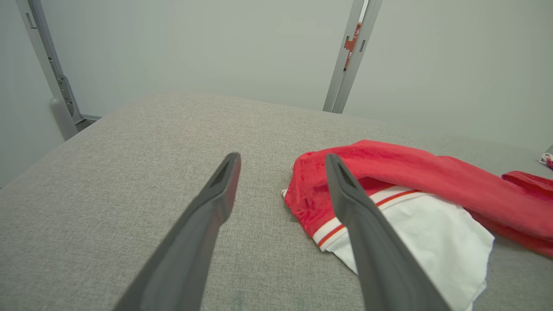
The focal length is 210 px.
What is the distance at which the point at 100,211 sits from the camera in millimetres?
194

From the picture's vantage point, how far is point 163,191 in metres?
0.220

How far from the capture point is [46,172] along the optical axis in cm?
22.9

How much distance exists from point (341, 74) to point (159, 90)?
0.644 m

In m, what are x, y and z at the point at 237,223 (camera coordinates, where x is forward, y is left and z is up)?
(0.203, 0.037, -0.072)

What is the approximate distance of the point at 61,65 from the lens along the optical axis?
0.708 meters

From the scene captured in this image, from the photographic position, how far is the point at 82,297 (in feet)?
0.468

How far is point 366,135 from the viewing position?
0.383 m

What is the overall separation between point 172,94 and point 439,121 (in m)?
0.915

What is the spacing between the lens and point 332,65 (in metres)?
0.695

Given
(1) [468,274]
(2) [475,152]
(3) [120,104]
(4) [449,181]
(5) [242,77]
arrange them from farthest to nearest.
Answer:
(3) [120,104], (5) [242,77], (2) [475,152], (4) [449,181], (1) [468,274]

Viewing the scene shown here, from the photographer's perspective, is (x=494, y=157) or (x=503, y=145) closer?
(x=494, y=157)

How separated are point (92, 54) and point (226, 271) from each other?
888 mm

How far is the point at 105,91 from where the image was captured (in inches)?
30.00

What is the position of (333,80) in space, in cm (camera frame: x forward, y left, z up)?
(72.5, -19.9, 23.4)

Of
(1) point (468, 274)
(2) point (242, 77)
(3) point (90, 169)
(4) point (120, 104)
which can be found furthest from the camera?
(4) point (120, 104)

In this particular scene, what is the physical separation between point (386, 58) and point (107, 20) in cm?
89.4

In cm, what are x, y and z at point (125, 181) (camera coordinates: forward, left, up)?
(22.6, 16.3, -3.6)

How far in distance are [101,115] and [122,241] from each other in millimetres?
878

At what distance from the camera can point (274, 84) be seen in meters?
0.734

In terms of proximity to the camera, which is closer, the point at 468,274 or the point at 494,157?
the point at 468,274

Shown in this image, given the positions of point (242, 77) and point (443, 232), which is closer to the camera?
point (443, 232)

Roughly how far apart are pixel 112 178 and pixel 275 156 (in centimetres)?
19.2
